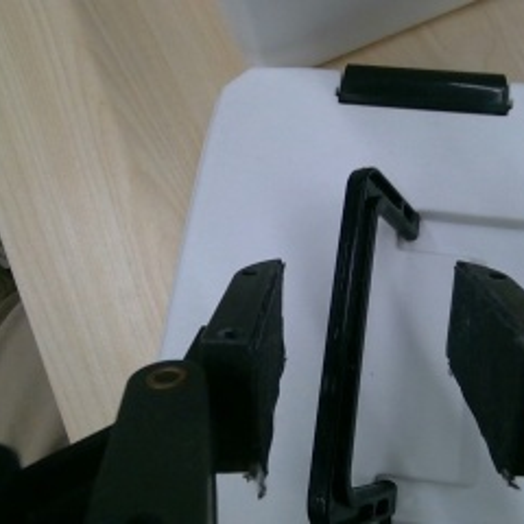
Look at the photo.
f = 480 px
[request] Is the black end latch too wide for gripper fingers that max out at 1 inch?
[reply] no
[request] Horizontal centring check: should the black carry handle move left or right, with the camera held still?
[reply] left
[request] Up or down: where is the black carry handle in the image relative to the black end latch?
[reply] down
